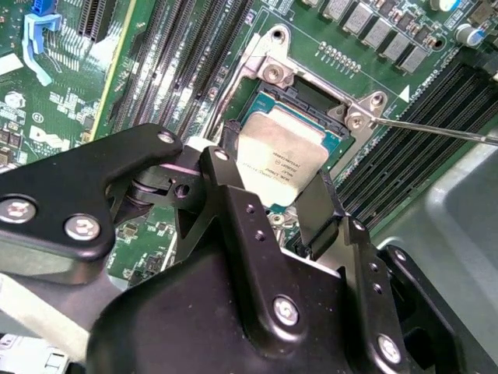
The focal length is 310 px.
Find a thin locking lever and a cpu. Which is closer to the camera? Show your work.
Thin locking lever: at (435, 130), depth ≈ 11.6 cm
Cpu: at (284, 156), depth ≈ 14.8 cm
Comparison: 11.6 < 14.8
Closer to the camera: thin locking lever
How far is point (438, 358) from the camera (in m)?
0.086
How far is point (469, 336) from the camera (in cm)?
9.0
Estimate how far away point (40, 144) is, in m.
0.156
